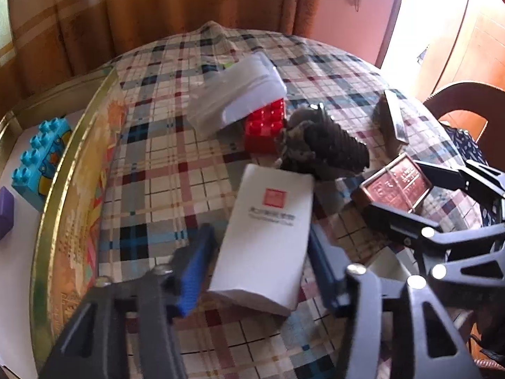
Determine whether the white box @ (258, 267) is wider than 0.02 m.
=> Yes
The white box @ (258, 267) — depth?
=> 9 cm
